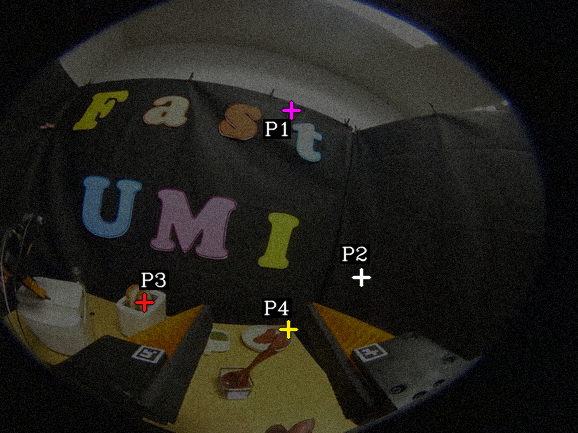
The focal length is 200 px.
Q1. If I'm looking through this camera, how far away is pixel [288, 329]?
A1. It's about 0.691 m away.

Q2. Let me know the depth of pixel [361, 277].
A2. Roughly 0.880 m.

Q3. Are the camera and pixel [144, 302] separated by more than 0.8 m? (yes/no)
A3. No.

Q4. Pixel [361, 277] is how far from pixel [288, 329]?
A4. My estimate is 0.456 m.

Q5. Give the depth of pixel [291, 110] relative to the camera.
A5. Depth: 1.055 m.

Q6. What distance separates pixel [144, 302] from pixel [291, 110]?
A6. Looks like 1.339 m.

